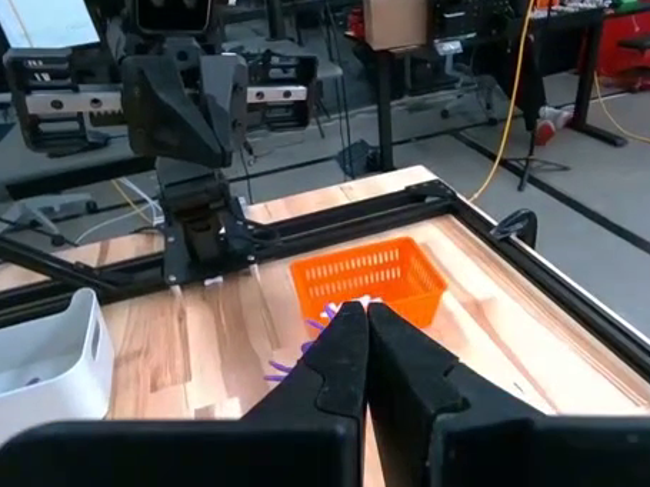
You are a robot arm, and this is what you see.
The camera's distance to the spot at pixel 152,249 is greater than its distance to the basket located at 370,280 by 147 millimetres.
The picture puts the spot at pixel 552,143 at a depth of 2928 millimetres.
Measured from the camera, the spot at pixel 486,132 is 3177 millimetres away.
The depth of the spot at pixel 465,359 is 468 millimetres.
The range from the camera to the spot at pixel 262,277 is 626 millimetres.
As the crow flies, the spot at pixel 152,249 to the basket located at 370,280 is 359 millimetres.
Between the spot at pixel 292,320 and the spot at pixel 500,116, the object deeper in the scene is the spot at pixel 500,116.
